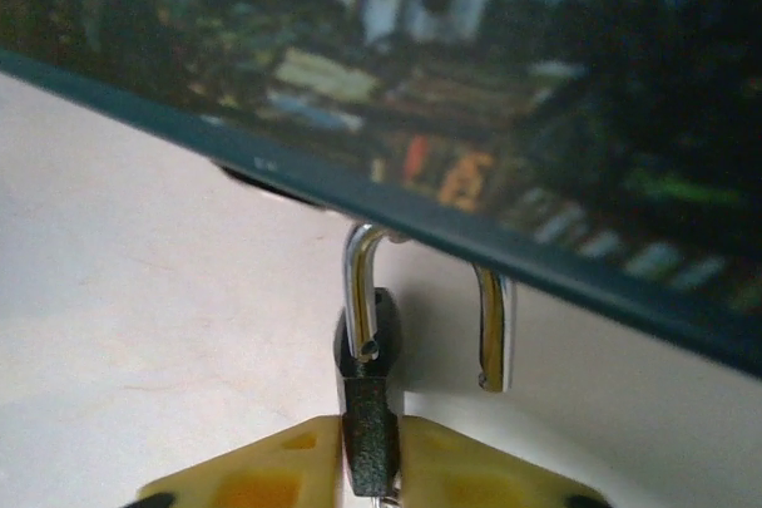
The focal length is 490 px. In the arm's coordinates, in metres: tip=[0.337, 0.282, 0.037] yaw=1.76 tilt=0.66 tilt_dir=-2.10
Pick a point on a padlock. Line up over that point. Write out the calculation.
Padlock: at (370, 435)
Where the gripper would land: (371, 442)
Gap right in the image ≈ 0.004 m
Gap up in the image ≈ 0.004 m
Image right, in the arm's axes = (cos(yaw), sin(yaw)) = (cos(1.76), sin(1.76)) = (-0.188, 0.982)
Image up, in the arm's axes = (-sin(yaw), cos(yaw)) = (-0.982, -0.188)
Move = gap right * image right + gap up * image up = 0.004 * (-0.188, 0.982) + 0.004 * (-0.982, -0.188) = (-0.005, 0.003) m
Target = tip + move = (0.337, 0.282) + (-0.005, 0.003) = (0.332, 0.285) m
Distance to move = sqrt((-0.005)^2 + 0.003^2) = 0.006 m
Lined up before the move (within 0.02 m)? 0.006 < 0.02, so yes
